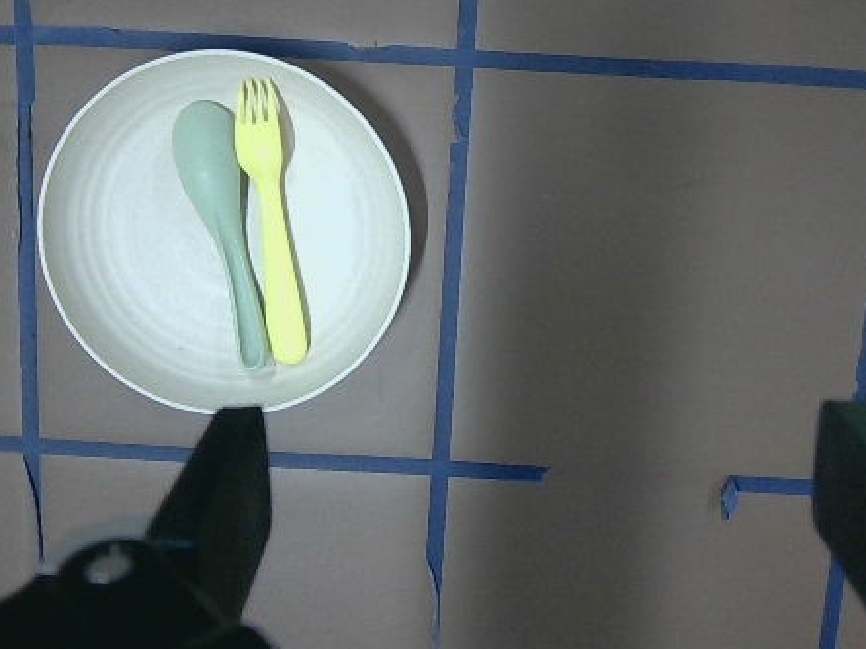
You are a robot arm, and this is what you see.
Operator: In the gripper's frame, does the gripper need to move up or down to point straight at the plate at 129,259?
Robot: You'd move down.
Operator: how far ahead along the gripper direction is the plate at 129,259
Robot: 13.5 inches in the pointing direction.
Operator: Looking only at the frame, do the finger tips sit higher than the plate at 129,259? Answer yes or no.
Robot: No.
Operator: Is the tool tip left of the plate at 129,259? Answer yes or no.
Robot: no
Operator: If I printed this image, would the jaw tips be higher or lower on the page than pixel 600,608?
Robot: The jaw tips are higher in the image.
